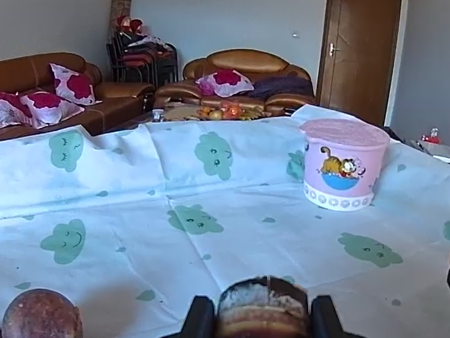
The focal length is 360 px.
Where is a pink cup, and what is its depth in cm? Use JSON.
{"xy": [345, 151], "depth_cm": 36.0}
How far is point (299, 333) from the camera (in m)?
0.10
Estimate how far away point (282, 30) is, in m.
3.76
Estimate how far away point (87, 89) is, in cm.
269.2
